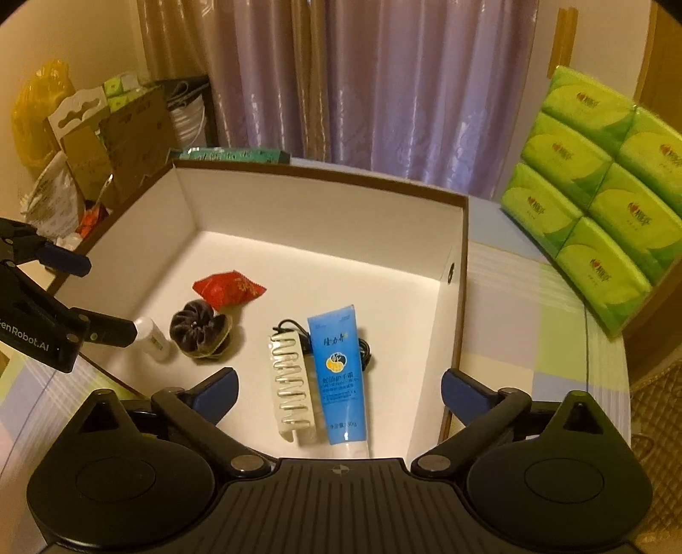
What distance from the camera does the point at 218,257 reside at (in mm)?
383

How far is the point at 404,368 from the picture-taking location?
29.0 centimetres

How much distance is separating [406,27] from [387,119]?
16.93 inches

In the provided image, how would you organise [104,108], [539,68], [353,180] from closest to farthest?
1. [353,180]
2. [539,68]
3. [104,108]

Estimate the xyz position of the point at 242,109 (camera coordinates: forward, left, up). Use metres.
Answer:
(1.314, 0.475, 0.905)

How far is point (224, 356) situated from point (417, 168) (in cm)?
127.8

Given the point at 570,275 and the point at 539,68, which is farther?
the point at 539,68

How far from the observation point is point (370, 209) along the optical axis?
30.6 centimetres

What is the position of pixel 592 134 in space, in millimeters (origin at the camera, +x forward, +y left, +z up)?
(258, -306, 196)

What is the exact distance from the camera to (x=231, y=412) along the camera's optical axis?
0.26m

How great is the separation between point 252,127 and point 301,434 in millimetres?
1486

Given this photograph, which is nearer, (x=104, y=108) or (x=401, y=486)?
(x=401, y=486)

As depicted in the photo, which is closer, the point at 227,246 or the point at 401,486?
the point at 401,486

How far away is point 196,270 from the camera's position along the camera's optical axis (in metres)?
0.37

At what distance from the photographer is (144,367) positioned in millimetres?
287

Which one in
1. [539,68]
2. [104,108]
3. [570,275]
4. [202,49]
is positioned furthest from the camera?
[202,49]

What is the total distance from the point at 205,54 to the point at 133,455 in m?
1.74

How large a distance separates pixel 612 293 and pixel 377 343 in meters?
0.29

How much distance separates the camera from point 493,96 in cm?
92.9

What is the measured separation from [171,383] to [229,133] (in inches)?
60.02

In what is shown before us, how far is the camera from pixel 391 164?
4.475 ft

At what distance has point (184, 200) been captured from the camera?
0.38m

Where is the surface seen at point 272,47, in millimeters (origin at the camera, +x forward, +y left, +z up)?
(1009, 282, 1031)
